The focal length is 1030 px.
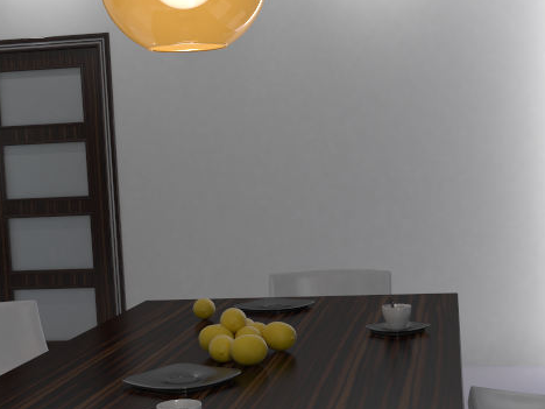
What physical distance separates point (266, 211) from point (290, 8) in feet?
3.89

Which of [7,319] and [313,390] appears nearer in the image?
[313,390]

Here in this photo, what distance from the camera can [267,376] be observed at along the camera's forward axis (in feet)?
7.76

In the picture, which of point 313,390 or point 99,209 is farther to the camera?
point 99,209

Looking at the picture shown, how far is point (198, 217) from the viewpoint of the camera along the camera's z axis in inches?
245

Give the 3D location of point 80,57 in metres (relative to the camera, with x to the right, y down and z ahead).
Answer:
(-1.16, -0.89, 6.30)

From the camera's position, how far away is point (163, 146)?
623cm

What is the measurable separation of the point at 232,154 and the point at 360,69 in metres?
0.90

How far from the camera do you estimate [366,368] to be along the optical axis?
2404 mm

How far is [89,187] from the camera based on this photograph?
6.33 meters

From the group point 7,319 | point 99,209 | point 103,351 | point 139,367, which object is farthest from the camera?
point 99,209

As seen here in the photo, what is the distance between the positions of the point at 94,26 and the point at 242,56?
3.03 feet

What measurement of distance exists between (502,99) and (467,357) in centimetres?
149

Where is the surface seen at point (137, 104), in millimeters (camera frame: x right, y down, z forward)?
(-808, -599, 6239)

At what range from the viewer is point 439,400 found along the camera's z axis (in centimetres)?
207

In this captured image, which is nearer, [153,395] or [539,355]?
[153,395]

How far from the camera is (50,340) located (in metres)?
6.46

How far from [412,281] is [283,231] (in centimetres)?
82

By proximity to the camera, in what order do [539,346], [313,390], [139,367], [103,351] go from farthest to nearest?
[539,346]
[103,351]
[139,367]
[313,390]

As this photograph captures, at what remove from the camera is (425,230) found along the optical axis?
19.7ft

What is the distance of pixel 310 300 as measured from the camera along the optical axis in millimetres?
3452

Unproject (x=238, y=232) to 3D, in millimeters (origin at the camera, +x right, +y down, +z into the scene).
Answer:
(-206, 168, 6182)

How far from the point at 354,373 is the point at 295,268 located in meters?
3.78
